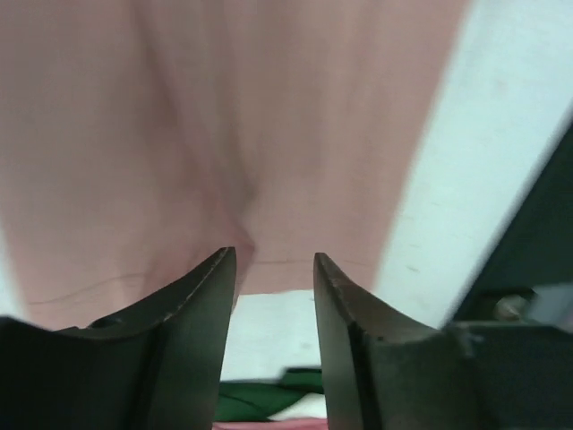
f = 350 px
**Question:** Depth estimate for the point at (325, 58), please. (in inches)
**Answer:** approx. 6.3 in

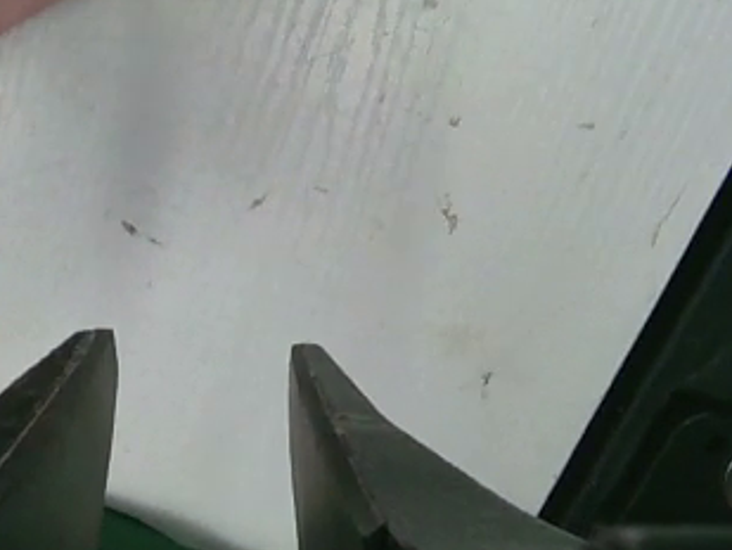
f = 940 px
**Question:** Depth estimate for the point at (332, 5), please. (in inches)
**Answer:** approx. 8.1 in

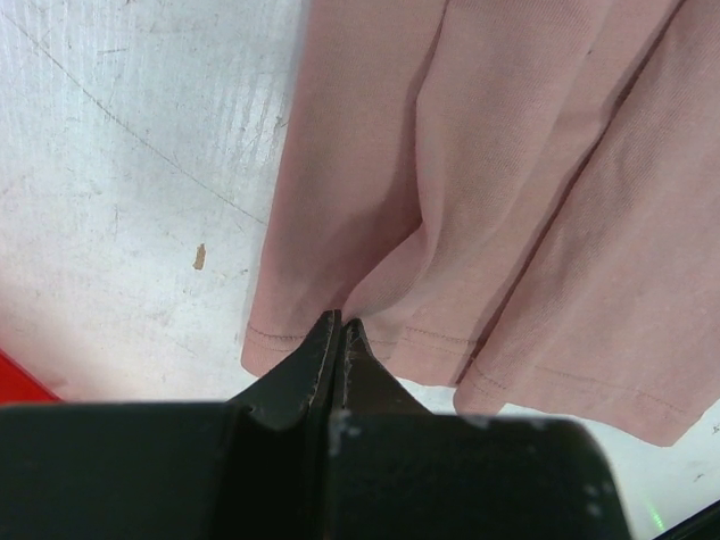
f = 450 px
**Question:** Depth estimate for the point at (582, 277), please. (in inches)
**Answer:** approx. 6.4 in

